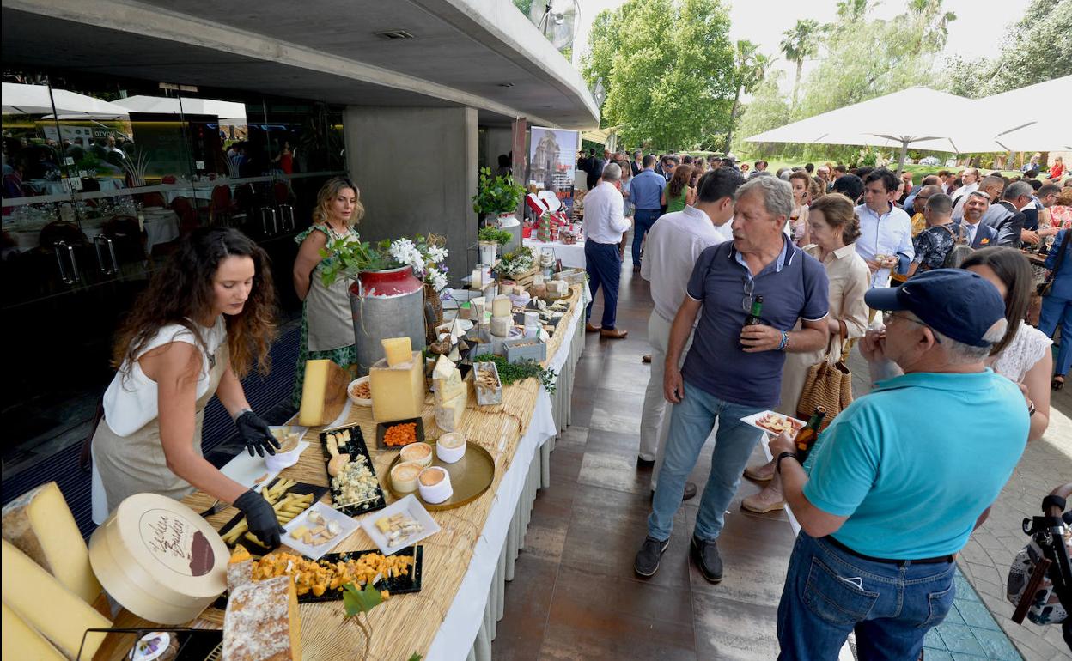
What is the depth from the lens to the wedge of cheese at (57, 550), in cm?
126.9
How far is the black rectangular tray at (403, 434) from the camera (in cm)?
235.7
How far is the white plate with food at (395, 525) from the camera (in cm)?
181.8
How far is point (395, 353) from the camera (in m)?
2.430
